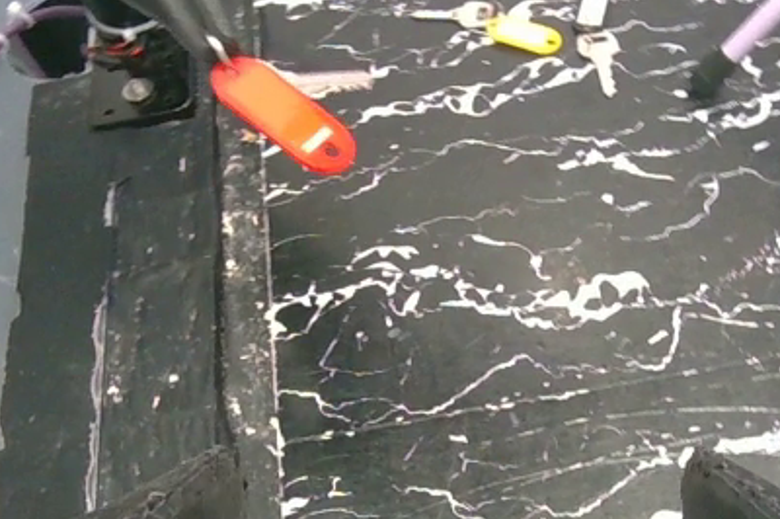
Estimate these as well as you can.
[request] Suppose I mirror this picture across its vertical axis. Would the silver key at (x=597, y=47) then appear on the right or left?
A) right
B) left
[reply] B
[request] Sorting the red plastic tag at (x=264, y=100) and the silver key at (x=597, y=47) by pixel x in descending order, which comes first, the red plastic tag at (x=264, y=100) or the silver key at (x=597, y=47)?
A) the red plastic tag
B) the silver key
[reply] B
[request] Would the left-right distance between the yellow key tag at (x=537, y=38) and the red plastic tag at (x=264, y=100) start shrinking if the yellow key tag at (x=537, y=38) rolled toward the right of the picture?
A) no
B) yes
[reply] A
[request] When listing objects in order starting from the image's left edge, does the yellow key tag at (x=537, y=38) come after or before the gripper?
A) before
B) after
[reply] B
